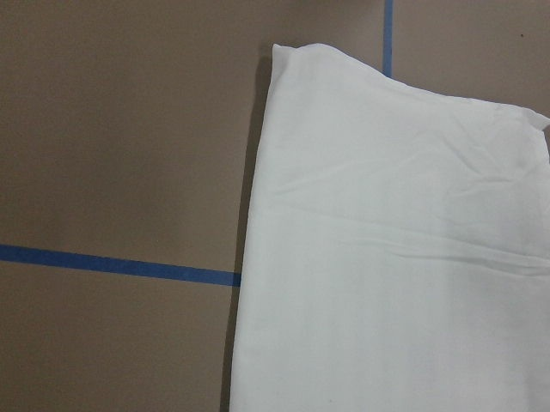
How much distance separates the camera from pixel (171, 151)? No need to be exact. The depth is 12 inches.
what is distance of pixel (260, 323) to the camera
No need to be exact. 11 inches from the camera.
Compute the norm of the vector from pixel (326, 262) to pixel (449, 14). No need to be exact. Straight line: 12 inches.
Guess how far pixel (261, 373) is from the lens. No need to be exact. 11 inches.
